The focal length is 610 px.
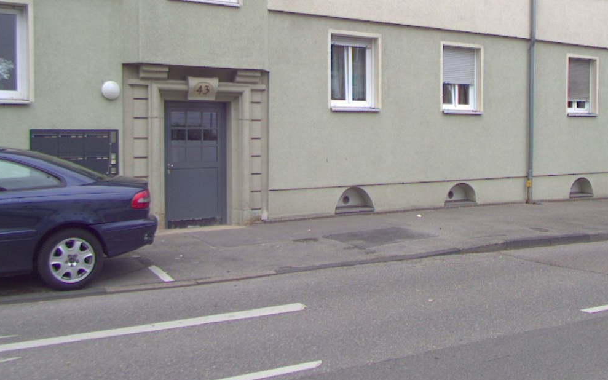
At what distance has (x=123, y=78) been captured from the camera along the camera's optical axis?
9.63 m

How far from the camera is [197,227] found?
9875mm

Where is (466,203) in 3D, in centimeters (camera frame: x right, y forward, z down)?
(343, 1266, 27)

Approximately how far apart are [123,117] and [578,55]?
38.5ft

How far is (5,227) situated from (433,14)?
949 centimetres

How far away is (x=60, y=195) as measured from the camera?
247 inches

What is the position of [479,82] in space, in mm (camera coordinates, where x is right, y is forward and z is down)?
(3983, 13514, -2356)

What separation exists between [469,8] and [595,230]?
5.42 meters

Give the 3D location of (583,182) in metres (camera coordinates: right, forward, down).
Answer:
(7.39, 15.80, -0.19)

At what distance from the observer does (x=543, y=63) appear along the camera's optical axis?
14.4 meters

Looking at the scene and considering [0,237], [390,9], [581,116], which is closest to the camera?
[0,237]

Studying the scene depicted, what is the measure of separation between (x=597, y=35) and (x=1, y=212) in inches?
578

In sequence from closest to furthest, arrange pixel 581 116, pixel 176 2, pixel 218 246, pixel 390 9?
pixel 218 246, pixel 176 2, pixel 390 9, pixel 581 116

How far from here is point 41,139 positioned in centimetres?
915

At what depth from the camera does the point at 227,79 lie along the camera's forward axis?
1037 cm

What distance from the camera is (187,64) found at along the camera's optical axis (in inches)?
402

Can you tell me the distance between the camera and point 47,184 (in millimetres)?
6262

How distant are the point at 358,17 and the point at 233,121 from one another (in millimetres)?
3298

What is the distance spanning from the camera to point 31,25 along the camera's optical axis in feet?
29.2

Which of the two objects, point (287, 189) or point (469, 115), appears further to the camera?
point (469, 115)

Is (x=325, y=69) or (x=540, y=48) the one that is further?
(x=540, y=48)

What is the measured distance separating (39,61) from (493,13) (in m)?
9.62
